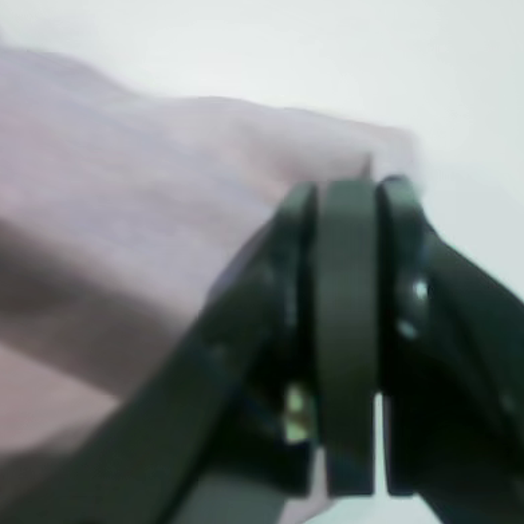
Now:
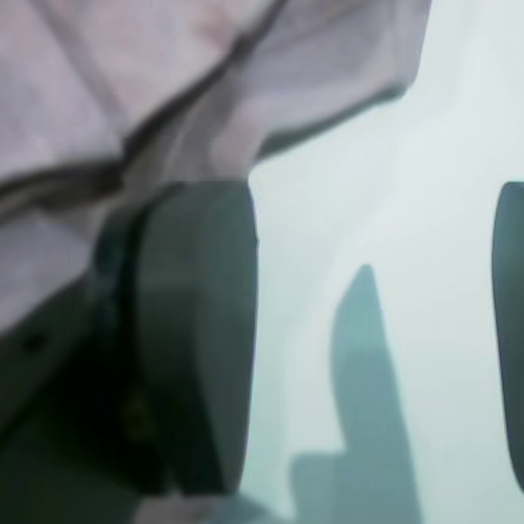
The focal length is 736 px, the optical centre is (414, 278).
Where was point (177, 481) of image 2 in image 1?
on the gripper
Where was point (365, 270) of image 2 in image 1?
hidden
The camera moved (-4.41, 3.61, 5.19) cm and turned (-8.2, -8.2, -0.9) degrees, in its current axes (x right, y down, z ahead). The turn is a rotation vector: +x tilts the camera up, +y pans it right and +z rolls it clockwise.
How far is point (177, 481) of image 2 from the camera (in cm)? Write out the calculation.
Match in image 1: it moves with the camera, so can't triangulate
Depth ≈ 9.1 cm
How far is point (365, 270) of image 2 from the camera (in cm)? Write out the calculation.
Match in image 1: hidden, so can't triangulate
Depth ≈ 18.7 cm
